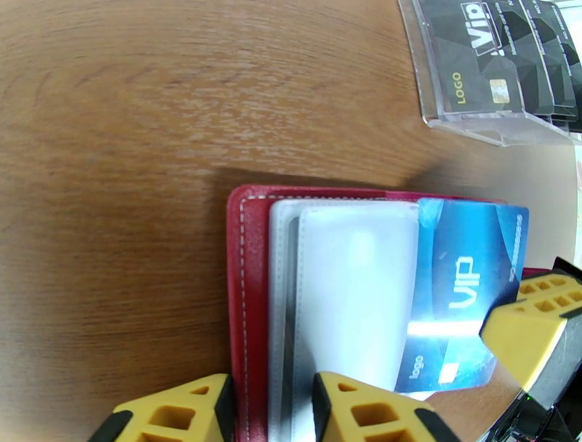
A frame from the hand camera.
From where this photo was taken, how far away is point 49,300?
about 0.064 metres
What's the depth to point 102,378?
about 0.072 metres
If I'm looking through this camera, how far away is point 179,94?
about 0.074 metres
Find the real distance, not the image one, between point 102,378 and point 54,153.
about 0.066 metres
